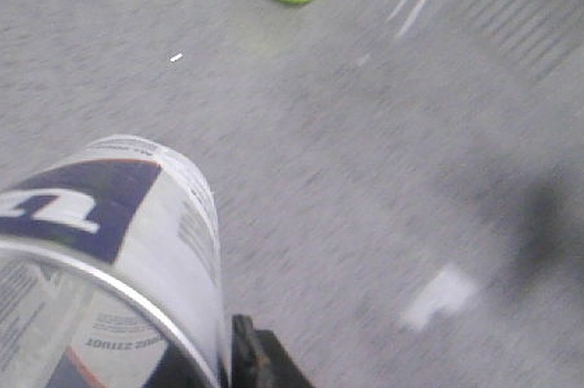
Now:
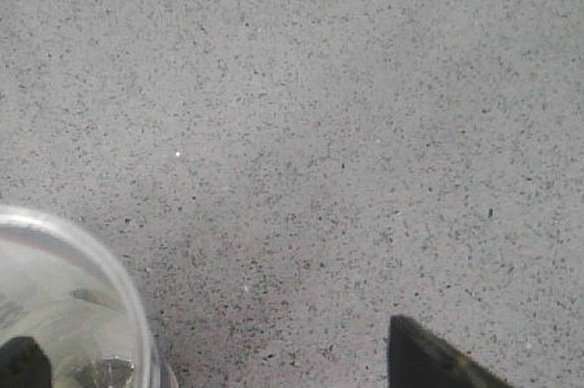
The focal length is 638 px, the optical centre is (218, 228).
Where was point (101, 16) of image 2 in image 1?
out of view
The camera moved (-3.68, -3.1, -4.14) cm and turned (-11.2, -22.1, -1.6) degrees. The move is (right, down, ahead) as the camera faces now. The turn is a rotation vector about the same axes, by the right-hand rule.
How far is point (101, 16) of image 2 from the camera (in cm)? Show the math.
In image 1: out of view, so can't triangulate
Depth ~ 42.0 cm
